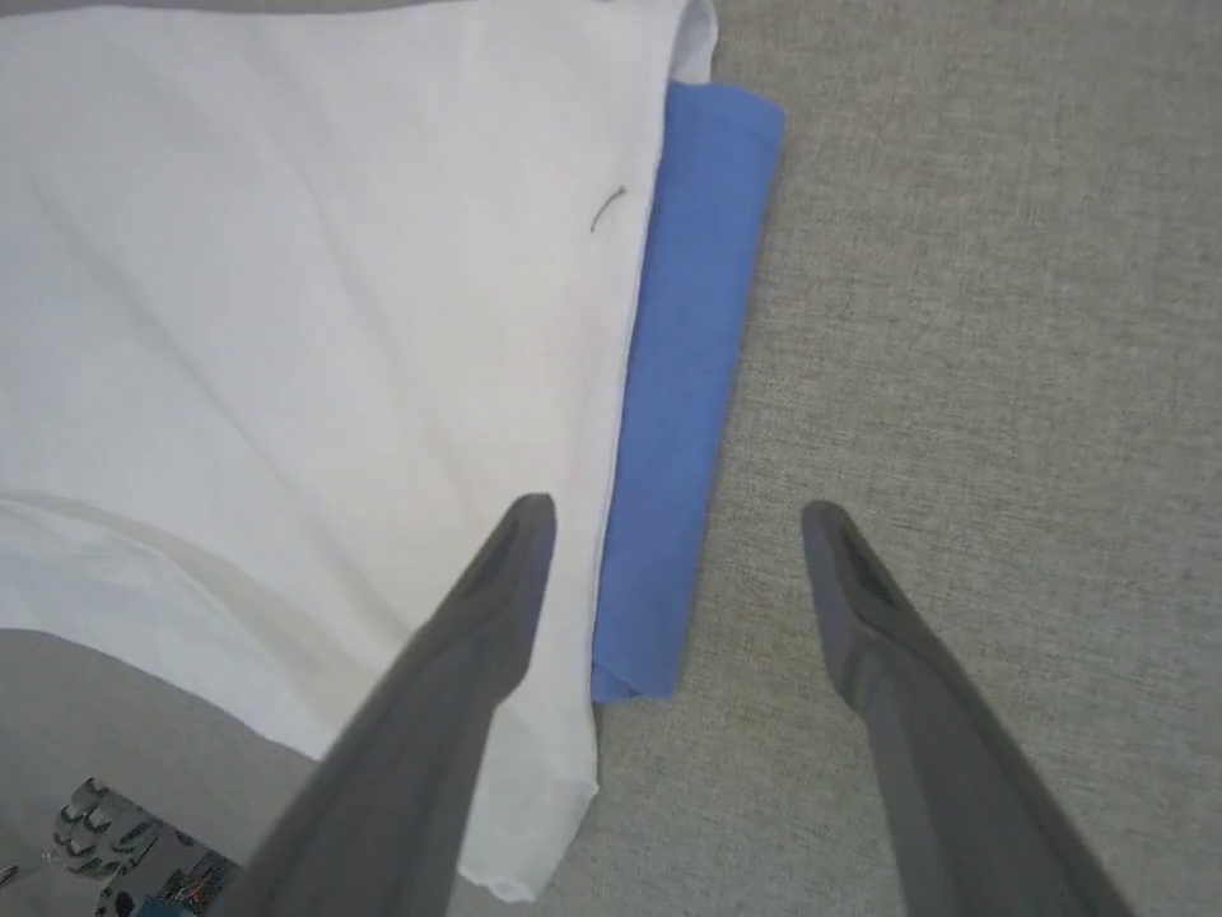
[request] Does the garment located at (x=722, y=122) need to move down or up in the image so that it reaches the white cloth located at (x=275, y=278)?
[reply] down
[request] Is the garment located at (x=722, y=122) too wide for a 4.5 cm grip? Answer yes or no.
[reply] no
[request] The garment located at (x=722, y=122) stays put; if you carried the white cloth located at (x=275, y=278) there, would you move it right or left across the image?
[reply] right
